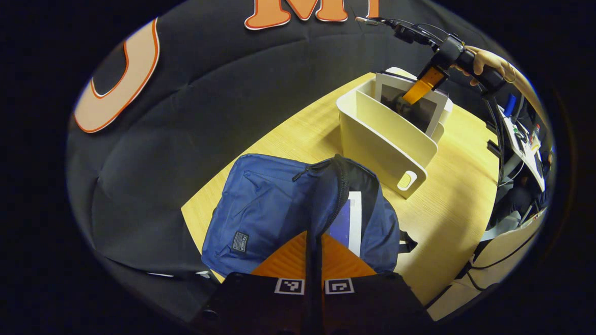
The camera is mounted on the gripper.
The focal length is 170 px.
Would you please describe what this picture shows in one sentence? A wide-angle view from a gripper shows a blue backpack and a pale divided organizer on a table, with another gripper reaching into the organizer and a dark cloth with large orange-edged letters behind.
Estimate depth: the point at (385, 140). About 25.9 centimetres
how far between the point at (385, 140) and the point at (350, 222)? About 18.9 centimetres
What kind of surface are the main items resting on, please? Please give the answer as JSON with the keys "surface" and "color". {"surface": "table", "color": "light wood"}
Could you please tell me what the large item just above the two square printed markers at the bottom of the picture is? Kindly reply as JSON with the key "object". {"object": "blue backpack"}
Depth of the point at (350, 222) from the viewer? About 29.0 centimetres
